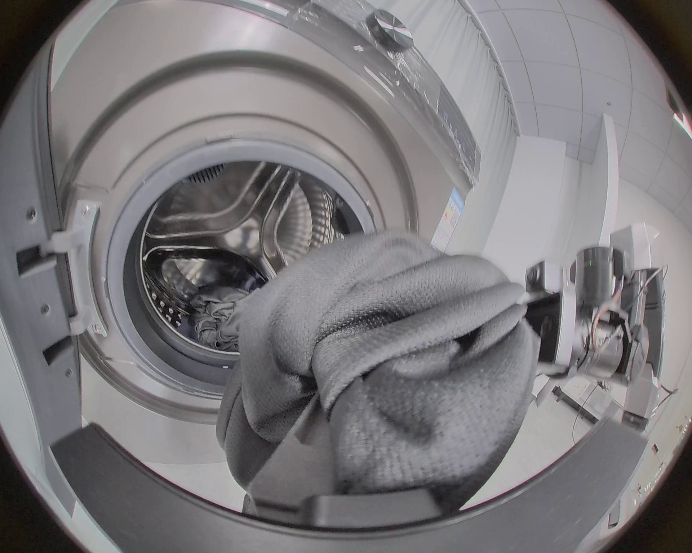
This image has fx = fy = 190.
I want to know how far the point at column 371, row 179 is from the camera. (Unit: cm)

That's 19.3cm.

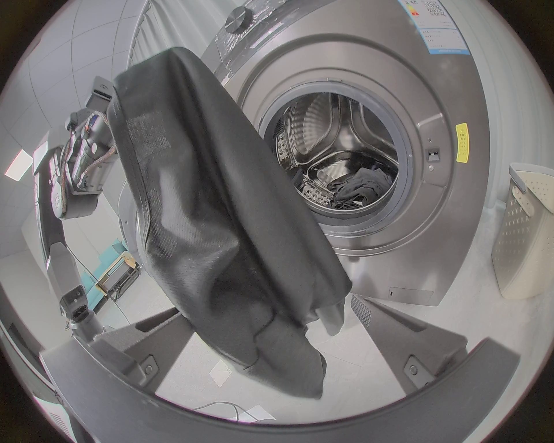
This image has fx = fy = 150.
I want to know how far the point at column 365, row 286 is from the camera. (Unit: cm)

That's 40.7cm.

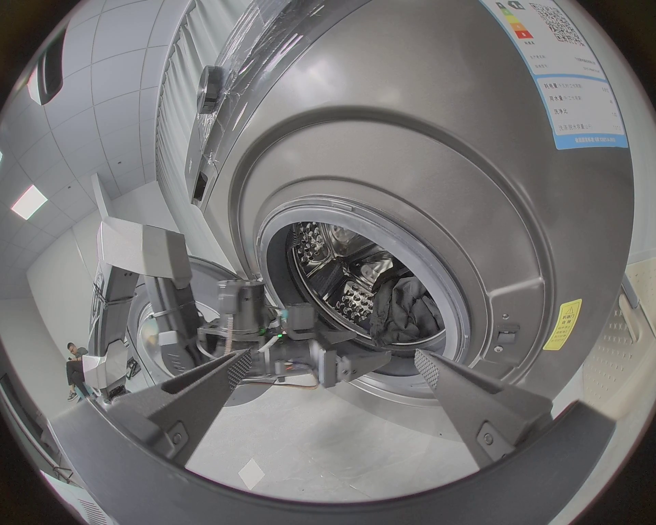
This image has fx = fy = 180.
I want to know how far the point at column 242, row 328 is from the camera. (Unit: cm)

That's 18.5cm.

